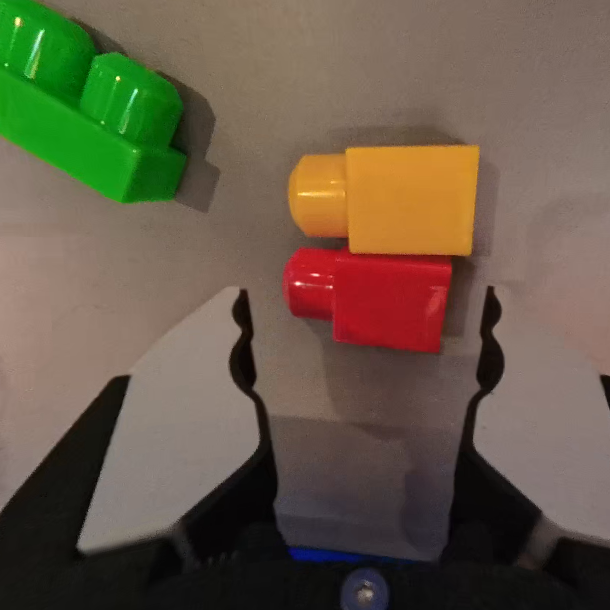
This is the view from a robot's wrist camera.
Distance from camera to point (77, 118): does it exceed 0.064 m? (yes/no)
Yes
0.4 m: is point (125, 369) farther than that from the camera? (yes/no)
No
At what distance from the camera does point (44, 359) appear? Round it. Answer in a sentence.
From the lens, point (44, 359) is about 0.23 m away.
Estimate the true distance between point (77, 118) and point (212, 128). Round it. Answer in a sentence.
Point (212, 128) lies at a distance from point (77, 118) of about 0.04 m.
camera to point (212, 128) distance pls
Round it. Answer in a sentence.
Point (212, 128) appears at a camera distance of 0.16 m.
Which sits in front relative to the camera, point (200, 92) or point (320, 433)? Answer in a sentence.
Between point (200, 92) and point (320, 433), the one closer to the camera is point (200, 92).
